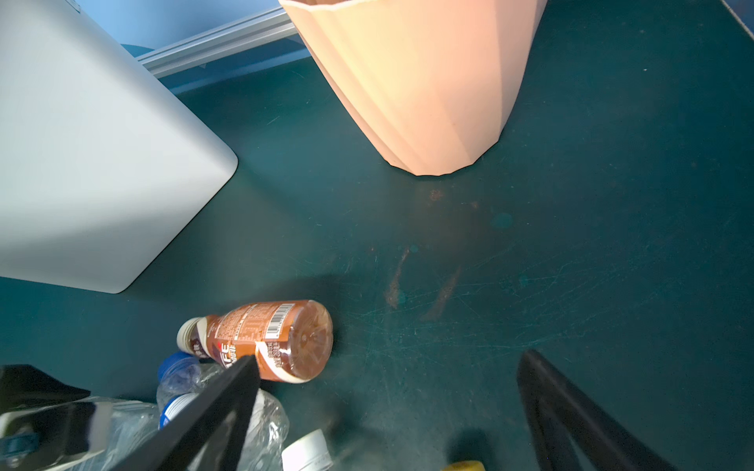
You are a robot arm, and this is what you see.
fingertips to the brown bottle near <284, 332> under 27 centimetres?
yes
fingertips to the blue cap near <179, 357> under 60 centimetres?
yes
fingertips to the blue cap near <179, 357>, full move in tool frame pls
left: 19.4 centimetres, then down: 14.3 centimetres, then forward: 11.6 centimetres
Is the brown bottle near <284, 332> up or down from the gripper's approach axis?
down
